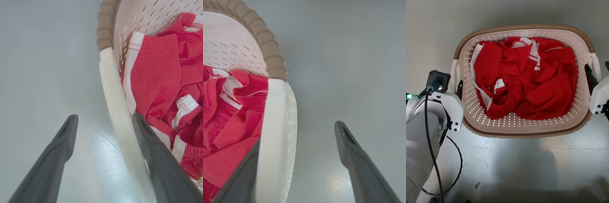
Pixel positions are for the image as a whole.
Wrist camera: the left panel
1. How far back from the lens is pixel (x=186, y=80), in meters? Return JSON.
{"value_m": 0.158}
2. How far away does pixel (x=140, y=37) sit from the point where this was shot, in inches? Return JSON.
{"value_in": 5.6}
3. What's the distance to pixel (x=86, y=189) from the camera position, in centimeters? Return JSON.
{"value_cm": 19.2}
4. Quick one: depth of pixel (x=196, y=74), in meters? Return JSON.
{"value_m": 0.157}
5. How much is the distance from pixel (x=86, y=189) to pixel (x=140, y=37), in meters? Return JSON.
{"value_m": 0.209}
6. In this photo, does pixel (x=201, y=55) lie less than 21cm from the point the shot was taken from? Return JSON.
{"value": true}
